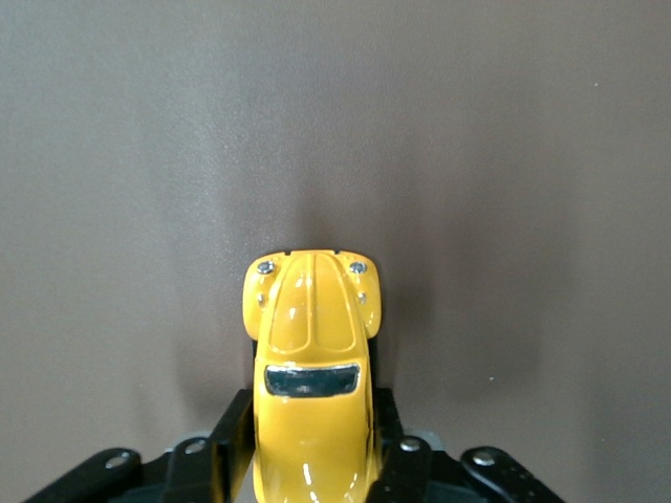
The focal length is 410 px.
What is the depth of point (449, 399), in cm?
16.0
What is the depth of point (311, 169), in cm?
14.6
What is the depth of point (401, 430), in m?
0.128
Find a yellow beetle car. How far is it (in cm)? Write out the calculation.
Location: (310, 301)
Edge pixels: (254, 376), (370, 376)
Apparent size = 370 - 254 = 116 px
True size: about 3.7 cm
Depth = focal length * true size / apparent size = 410 * 3.7 / 116 = 13.1 cm
